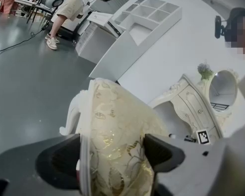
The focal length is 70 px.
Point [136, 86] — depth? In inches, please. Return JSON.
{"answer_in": 47.3}
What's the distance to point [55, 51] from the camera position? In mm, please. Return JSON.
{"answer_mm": 713}
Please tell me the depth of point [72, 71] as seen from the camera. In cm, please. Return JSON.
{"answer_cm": 75.4}
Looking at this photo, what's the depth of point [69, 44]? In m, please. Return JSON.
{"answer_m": 1.141}
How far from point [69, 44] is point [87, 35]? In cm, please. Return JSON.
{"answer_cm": 49.2}
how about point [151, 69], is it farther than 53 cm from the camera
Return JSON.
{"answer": true}
